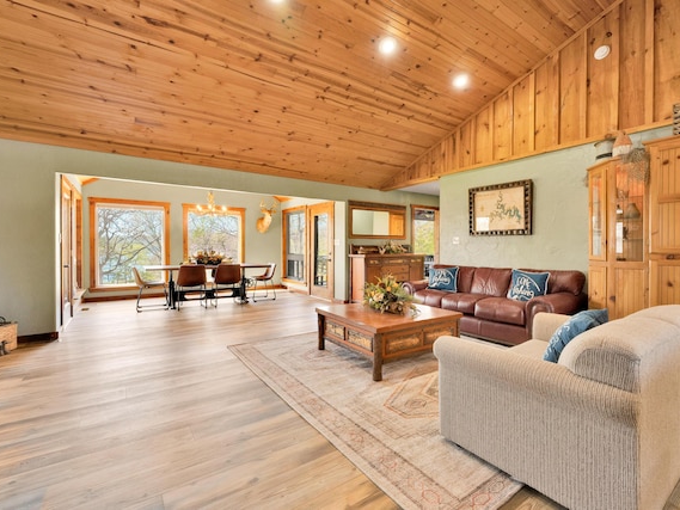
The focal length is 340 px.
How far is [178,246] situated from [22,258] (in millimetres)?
4017

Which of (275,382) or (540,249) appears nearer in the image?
(275,382)

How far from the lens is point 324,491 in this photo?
1.60m

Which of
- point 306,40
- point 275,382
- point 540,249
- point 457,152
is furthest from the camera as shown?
point 457,152

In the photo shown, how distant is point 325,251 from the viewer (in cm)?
802

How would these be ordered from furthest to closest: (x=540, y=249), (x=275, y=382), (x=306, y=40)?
(x=540, y=249) → (x=306, y=40) → (x=275, y=382)

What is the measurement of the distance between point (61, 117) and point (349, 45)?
3.35 meters

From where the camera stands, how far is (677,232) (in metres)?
2.83

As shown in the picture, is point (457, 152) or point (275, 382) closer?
point (275, 382)

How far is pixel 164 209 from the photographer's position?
8052 mm

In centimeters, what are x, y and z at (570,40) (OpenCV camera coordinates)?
(293, -272, 420)

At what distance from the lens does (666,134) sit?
11.3ft

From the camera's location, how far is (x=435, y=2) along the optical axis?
3425 mm

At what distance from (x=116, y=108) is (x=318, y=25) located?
8.09 ft

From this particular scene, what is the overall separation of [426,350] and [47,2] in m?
4.29

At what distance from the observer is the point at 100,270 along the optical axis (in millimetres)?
7570

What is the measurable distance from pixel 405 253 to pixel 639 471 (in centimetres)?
646

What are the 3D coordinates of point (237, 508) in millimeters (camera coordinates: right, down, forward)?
(-445, 1106, 1515)

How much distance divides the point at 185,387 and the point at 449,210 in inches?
186

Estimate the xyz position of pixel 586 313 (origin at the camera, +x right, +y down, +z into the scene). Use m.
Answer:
(1.28, 0.30, 1.72)

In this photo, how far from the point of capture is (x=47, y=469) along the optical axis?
181cm

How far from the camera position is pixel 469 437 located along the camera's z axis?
1.79 meters

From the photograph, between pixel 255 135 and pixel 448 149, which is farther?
pixel 448 149
